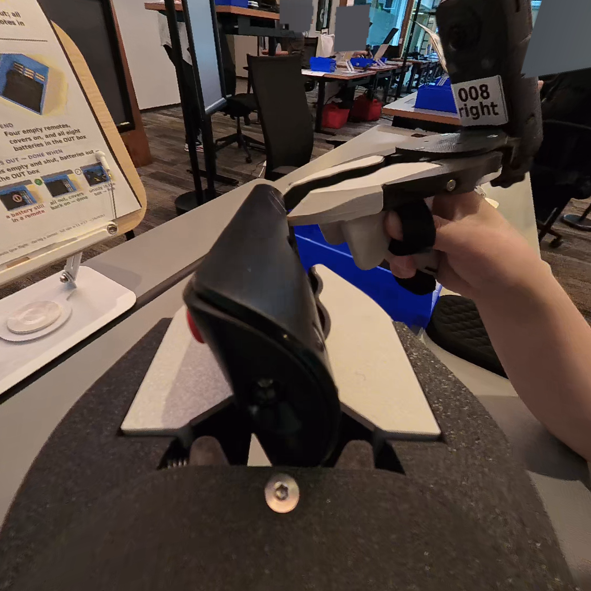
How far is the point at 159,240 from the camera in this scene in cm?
58.8

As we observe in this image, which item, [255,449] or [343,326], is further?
[255,449]

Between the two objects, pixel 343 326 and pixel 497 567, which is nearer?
pixel 497 567

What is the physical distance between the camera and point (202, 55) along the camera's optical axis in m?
0.775

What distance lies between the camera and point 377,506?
5.0 cm

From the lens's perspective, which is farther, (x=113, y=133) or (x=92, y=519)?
(x=113, y=133)

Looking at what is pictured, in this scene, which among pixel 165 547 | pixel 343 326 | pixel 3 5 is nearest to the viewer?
pixel 165 547

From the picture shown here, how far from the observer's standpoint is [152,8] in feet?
6.189

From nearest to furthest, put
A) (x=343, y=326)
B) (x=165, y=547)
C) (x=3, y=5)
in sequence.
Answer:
(x=165, y=547) < (x=343, y=326) < (x=3, y=5)

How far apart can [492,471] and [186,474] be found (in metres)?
0.058

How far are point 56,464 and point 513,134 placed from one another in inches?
10.61

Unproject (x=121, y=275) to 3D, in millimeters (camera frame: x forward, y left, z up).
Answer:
(498, 305, 36)

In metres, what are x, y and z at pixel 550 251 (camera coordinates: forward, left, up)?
(2.113, -1.778, 0.318)

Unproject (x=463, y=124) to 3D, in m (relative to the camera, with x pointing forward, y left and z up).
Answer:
(0.217, -0.123, 0.127)

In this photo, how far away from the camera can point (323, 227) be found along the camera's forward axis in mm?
229

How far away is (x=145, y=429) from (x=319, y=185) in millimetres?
182

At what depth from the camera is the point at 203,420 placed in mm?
65

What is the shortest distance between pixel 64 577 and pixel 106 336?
42.9 centimetres

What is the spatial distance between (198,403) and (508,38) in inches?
9.25

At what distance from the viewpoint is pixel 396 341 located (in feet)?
0.291

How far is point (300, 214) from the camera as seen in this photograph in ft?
0.559

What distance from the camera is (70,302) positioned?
434 millimetres

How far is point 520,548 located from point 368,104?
5.677 meters
